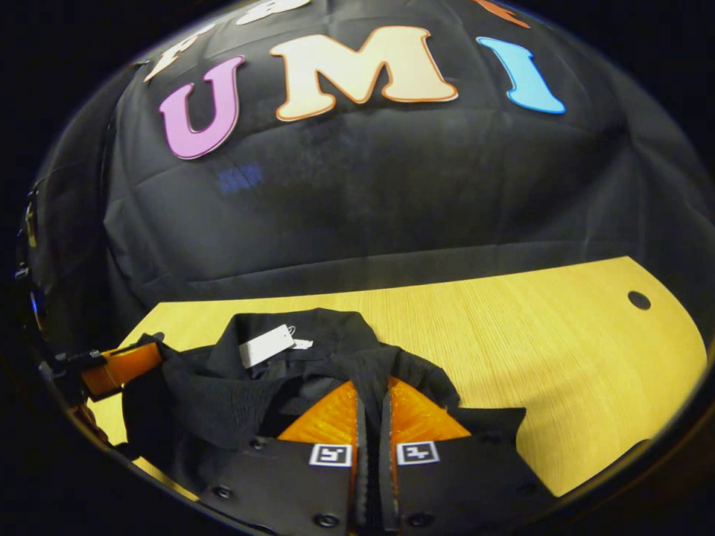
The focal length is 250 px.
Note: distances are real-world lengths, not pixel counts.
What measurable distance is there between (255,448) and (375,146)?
0.490 metres

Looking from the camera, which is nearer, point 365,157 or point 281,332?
point 281,332

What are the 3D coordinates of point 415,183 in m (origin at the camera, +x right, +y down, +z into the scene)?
(0.108, -0.187, 0.439)

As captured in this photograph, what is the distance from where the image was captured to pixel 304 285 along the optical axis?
0.555m

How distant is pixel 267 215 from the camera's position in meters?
0.485

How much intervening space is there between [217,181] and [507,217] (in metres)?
0.641

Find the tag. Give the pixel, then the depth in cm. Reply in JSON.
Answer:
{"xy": [267, 345], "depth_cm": 25.1}

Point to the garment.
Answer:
(210, 402)

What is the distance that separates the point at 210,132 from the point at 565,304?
72.6cm

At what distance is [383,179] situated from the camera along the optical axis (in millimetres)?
441

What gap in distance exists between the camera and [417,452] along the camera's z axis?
56 millimetres

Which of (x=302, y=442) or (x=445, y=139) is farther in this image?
(x=445, y=139)

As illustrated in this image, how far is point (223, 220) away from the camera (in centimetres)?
49.5

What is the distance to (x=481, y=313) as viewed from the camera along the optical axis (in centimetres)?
23.2

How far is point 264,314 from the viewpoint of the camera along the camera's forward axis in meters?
0.296

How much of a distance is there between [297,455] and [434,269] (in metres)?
0.507

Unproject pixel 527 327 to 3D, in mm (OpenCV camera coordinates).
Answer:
(170, 63, 195)

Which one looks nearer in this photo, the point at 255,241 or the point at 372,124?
the point at 372,124

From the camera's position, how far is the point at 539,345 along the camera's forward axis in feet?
0.558
